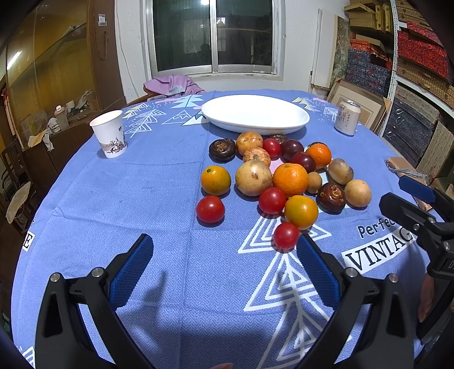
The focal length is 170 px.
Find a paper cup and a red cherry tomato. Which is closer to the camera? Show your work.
Paper cup: at (107, 126), depth ≈ 25.9 cm
Red cherry tomato: at (210, 209), depth ≈ 18.0 cm
Compare the depths: 18.0 < 25.9
Closer: red cherry tomato
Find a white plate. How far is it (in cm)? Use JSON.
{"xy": [237, 113], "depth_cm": 42.6}
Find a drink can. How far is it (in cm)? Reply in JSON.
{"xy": [349, 113], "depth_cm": 33.3}
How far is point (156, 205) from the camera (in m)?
0.214
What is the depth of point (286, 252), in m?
0.164
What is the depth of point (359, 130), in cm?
39.6
